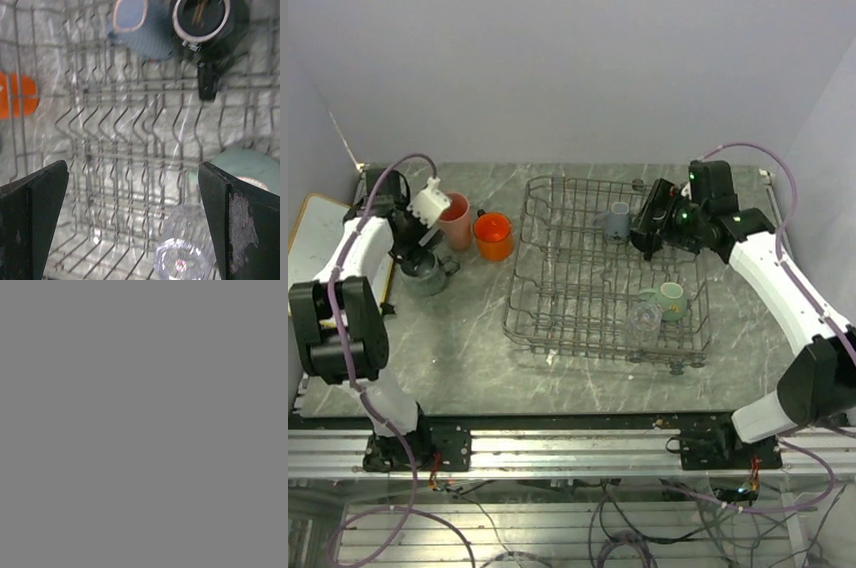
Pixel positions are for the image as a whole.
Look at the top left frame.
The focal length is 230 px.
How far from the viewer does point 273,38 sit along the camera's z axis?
10.79 inches

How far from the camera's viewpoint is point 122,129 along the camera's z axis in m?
0.38

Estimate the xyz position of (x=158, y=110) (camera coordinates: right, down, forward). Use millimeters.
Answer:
(28, -45, 351)

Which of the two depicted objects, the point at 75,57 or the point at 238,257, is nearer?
the point at 238,257

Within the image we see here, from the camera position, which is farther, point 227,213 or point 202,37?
point 202,37

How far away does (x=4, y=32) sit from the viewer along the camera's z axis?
18.48 inches

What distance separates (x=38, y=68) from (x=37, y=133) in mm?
129

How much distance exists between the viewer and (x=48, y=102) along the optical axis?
0.45m

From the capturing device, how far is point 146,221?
0.39 m

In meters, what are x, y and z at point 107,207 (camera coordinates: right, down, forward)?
(-0.060, 0.123, 0.418)

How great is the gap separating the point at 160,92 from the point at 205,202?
0.776 ft

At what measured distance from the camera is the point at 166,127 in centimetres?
34.9

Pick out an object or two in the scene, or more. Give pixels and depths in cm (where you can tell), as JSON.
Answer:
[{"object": "grey mug", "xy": [132, 20], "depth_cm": 24.4}, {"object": "glass", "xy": [183, 259]}, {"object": "rack", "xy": [114, 134], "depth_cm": 39.0}, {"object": "mint mug", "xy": [248, 169], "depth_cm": 25.1}]

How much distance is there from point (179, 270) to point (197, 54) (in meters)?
0.24

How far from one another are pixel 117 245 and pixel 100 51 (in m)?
0.34

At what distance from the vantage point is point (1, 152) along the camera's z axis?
529mm

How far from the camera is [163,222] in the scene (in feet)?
1.23

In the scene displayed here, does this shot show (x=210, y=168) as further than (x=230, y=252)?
Yes
